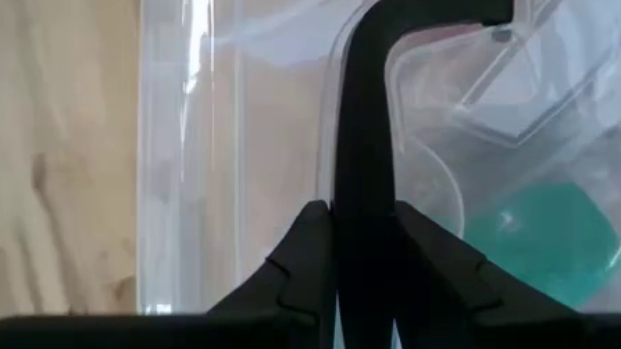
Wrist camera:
Question: Which is the closer of the two, the surface at (289,253) or the surface at (534,182)?
Answer: the surface at (289,253)

Question: So how far away from us is the surface at (206,14) in this picture? In mm, please.
Answer: 308 millimeters

Question: So how far away from us is the surface at (281,75) in this picture? In mm, please.
Answer: 289 millimeters

Question: Estimate the camera's range to the surface at (381,216). In mm, please.
Answer: 91 millimeters

Question: whats closer to the camera the surface at (567,138) or the surface at (56,238)
Answer: the surface at (567,138)

Question: If I drew a straight line from the surface at (381,216) to the surface at (281,75), how long would it be? In mm, please.
Answer: 213 millimeters

